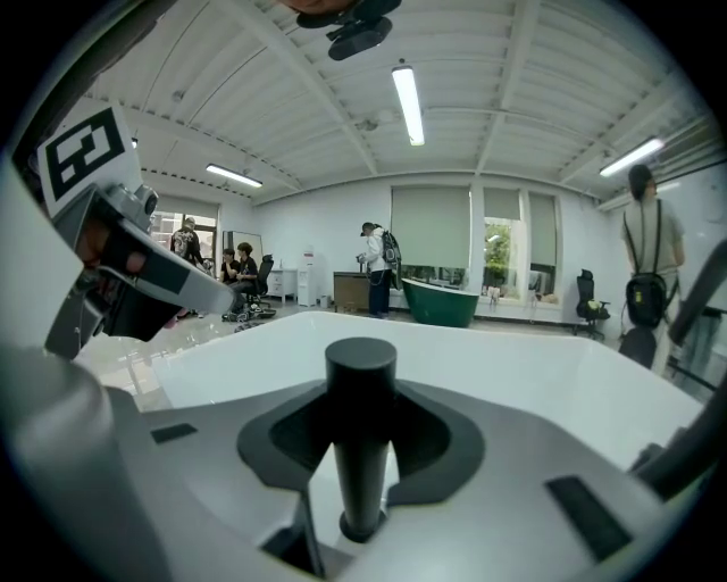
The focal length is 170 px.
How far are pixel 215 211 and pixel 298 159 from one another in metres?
2.775

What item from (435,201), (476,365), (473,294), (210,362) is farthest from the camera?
(435,201)

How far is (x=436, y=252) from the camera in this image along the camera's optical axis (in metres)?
3.121

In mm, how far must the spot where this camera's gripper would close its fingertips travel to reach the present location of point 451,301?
2578

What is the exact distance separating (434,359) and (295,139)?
3.318 meters

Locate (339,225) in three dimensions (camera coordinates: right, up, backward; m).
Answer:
(-0.564, 1.471, -3.542)

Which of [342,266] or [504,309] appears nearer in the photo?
[504,309]

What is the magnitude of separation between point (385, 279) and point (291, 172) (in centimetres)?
305.3

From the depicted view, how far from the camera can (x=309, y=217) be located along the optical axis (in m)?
3.721

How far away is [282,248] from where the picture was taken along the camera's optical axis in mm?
4080

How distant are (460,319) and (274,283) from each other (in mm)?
3869

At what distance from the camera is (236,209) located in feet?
12.214

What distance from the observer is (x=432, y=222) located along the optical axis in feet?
10.004

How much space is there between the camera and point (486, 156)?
75.05 inches

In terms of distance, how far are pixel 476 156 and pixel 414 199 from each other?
4.618 ft

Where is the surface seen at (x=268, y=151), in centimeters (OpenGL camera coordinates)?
(-167.0, 245.7, -223.1)

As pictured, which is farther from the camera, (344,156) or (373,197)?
(373,197)

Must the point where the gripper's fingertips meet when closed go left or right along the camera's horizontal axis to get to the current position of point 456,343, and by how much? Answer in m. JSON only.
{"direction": "right", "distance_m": 0.363}

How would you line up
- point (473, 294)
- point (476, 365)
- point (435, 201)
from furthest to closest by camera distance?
point (435, 201) > point (473, 294) > point (476, 365)

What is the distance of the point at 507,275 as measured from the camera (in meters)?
2.696

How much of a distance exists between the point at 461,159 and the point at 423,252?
1901mm

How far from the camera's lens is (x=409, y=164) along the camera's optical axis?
2.685 metres

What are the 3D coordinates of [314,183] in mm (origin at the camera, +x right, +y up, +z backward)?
(-1134, 2446, -3346)

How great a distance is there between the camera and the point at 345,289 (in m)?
3.061

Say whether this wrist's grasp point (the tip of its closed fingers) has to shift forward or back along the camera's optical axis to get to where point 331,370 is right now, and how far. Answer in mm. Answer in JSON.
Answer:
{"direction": "back", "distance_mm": 33}

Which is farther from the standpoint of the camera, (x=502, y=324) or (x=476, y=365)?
(x=502, y=324)

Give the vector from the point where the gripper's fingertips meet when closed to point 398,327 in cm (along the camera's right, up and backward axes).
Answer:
(14.7, -9.3, -60.4)
